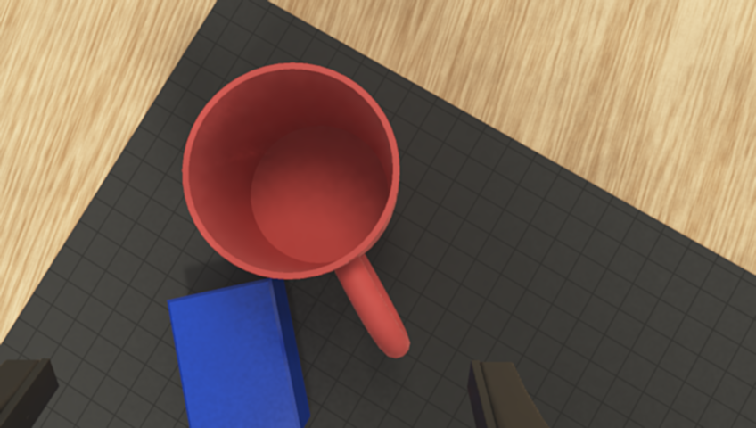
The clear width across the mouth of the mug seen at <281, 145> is 6.7 centimeters.
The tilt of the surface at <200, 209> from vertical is 1°.
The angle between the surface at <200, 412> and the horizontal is 0°.
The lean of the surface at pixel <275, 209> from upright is 90°.
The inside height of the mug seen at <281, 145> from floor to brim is 6.4 centimeters.
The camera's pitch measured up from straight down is 5°.
